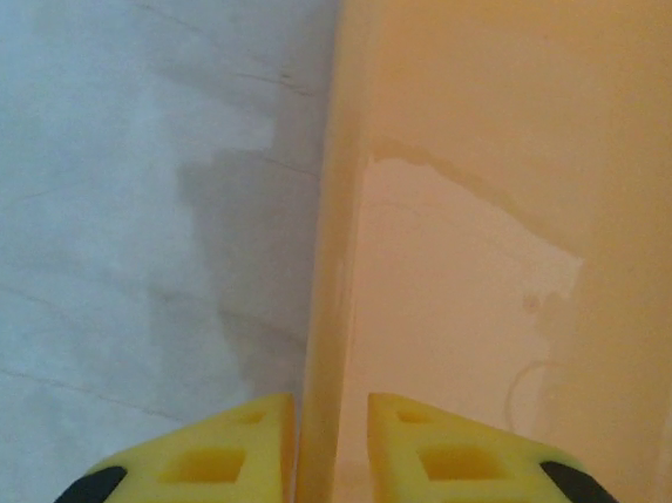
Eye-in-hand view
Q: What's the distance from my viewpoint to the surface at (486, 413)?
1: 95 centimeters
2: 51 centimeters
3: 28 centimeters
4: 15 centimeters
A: 4
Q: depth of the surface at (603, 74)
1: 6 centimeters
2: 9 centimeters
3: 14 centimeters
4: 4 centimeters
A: 3
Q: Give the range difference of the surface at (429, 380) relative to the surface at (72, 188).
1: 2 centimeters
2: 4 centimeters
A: 1
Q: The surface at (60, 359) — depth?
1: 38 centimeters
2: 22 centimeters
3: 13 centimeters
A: 3
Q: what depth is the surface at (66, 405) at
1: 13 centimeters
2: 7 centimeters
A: 1
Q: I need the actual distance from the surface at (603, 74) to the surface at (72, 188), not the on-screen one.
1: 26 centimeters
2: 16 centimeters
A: 2
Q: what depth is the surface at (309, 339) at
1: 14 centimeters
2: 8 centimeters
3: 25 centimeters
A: 1
